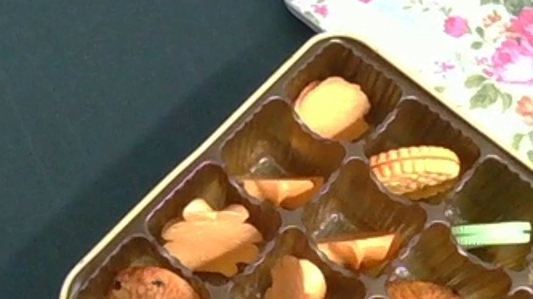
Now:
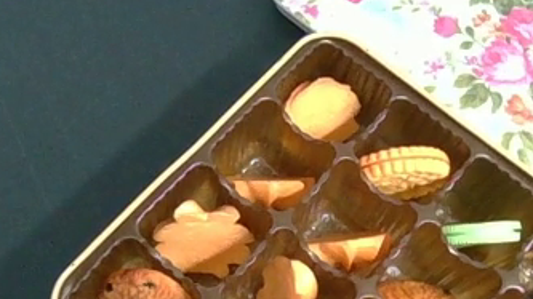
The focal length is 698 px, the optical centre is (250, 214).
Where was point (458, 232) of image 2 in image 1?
[467, 233]
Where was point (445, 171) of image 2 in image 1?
[455, 172]
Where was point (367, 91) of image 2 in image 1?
[377, 91]
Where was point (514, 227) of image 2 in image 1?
[524, 228]
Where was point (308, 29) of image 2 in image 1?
[317, 28]
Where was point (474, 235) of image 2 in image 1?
[483, 236]
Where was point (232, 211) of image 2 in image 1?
[241, 210]
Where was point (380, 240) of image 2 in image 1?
[388, 240]
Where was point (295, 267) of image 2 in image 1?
[303, 267]
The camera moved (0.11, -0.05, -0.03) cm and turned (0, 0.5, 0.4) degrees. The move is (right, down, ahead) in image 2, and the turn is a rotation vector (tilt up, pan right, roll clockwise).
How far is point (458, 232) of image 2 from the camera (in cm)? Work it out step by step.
Match in image 1: (467, 233)
Lens distortion: small
Without the rotation = (467, 233) rotated by (0, -0.5, -0.4) degrees = (460, 231)
Disparity in x = 460 − 458 = 2 px, too small to triangulate
Depth by eye ≈ 29.4 cm
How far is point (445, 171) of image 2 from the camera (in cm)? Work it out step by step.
Match in image 1: (455, 172)
Lens distortion: small
Without the rotation = (455, 172) rotated by (0, -0.5, -0.4) degrees = (448, 171)
Disparity in x = 448 − 445 = 3 px, too small to triangulate
Depth by eye ≈ 30.2 cm
